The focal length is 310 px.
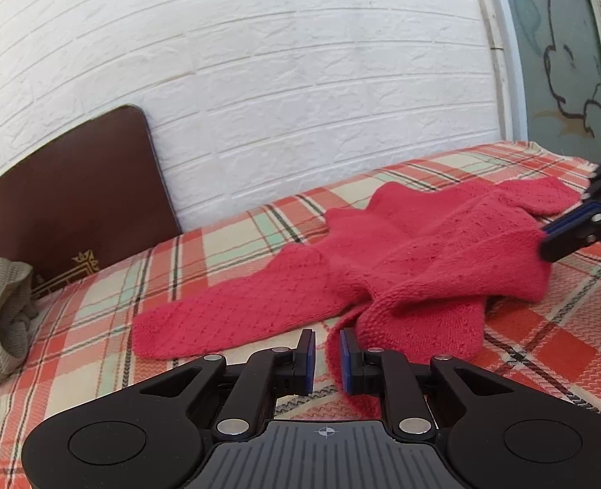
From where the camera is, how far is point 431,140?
619mm

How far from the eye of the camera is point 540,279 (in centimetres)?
16.8

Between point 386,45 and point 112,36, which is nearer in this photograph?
point 112,36

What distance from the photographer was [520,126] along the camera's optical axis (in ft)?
2.090

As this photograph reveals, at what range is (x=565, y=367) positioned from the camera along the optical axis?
0.121m

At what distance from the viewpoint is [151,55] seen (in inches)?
16.02

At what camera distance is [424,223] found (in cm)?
29.6

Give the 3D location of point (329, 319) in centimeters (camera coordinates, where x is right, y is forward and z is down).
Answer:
(2.2, 23.1, 5.7)

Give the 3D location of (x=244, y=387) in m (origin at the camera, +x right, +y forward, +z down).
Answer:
(-0.016, 0.077, 0.038)

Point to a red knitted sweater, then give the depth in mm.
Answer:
[415, 255], 237 mm

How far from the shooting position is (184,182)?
1.651 feet

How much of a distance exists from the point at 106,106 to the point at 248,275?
39.7cm

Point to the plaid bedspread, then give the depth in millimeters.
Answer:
[105,296], 364 millimeters

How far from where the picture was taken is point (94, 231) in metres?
0.457

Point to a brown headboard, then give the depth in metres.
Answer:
(71, 188), 0.421 metres

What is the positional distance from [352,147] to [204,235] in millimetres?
320

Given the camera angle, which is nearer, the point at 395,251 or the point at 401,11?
the point at 395,251

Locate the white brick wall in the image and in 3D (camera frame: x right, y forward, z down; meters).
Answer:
[270, 84], at (-0.055, 0.490, -0.278)

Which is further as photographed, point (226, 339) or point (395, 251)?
point (395, 251)

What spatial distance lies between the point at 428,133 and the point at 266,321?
0.569 m

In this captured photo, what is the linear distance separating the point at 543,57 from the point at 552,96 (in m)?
0.137
